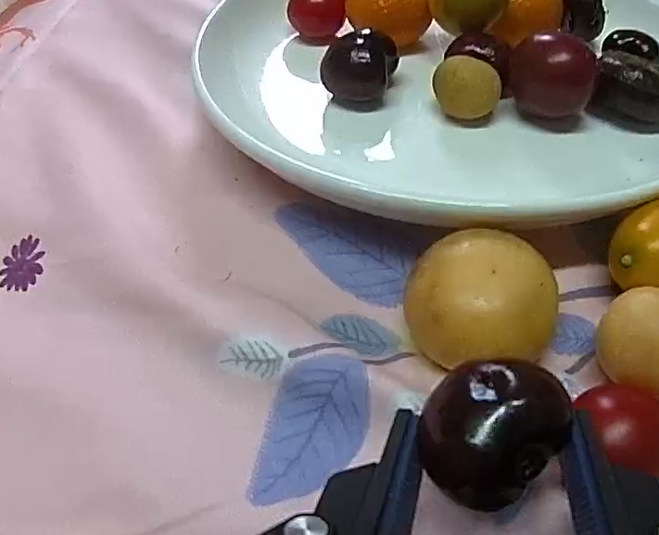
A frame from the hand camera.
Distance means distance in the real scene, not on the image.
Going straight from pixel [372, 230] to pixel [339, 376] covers 6.0 cm.
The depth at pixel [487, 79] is 22.3 cm.
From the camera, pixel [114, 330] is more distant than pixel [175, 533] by 4.6 cm.
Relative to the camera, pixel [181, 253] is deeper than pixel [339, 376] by 4.1 cm.
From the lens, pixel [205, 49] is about 24.2 cm away.
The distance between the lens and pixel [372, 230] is 20.4 cm.
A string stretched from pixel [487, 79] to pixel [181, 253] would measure 14.1 cm.
